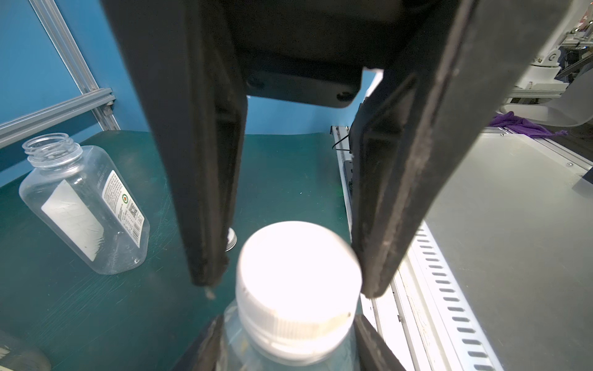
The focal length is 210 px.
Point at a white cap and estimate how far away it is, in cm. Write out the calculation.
Location: (299, 277)
Edges: (236, 279), (357, 303)
Apparent size = √((357 - 236)² + (303 - 279)²) = 123 px
Real size ≈ 3.6 cm
Distance from the camera = focal length · real size / apparent size = 210 · 3.6 / 123 = 6.1 cm
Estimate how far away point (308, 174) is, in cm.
43.6
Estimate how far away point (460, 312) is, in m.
0.241
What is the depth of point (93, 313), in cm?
23.6
